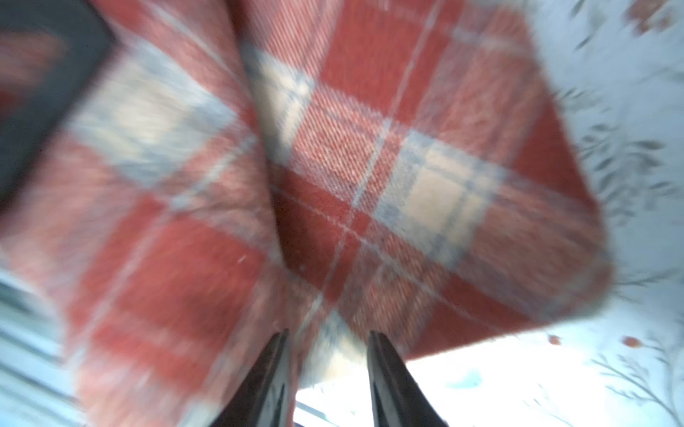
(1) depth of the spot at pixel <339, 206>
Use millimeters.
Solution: 130 millimeters
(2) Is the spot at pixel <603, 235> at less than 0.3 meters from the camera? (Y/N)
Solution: Y
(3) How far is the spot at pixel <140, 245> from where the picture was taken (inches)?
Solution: 3.7 inches
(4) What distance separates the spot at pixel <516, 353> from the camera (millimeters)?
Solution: 140 millimeters
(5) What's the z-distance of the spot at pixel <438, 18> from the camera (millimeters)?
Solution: 106 millimeters
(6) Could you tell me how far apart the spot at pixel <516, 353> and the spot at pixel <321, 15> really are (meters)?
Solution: 0.199 meters
